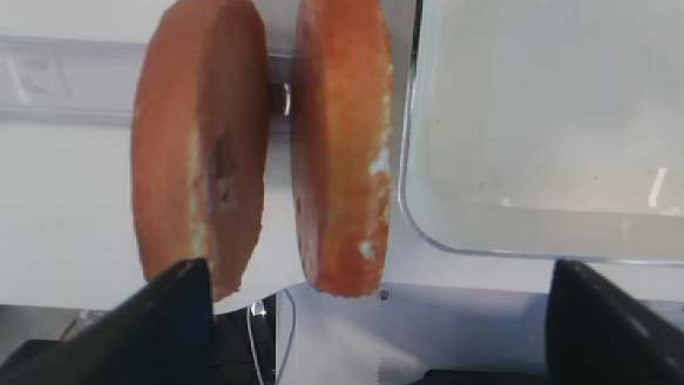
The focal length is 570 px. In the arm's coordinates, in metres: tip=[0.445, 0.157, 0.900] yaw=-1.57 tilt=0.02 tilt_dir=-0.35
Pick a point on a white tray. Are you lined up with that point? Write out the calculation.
White tray: at (580, 112)
Spot straight below the gripper: (379, 224)
Error right in the picture ≈ 0.083 m
Error up in the picture ≈ 0.000 m
Picture right, in the arm's axes = (cos(yaw), sin(yaw)) = (cos(-1.57), sin(-1.57)) = (0.001, -1.000)
Picture up, in the arm's axes = (-sin(yaw), cos(yaw)) = (1.000, 0.001)
Move = error right × picture right + error up × picture up = 0.083 × (0.001, -1.000) + 0.000 × (1.000, 0.001) = (0.000, -0.083) m
New position = tip + move = (0.445, 0.157) + (0.000, -0.083) = (0.445, 0.074) m
Length of the move = √(0.000² + (-0.083)²) = 0.083 m
Lined up (within 0.02 m)? 0.083 ≥ 0.02, so no
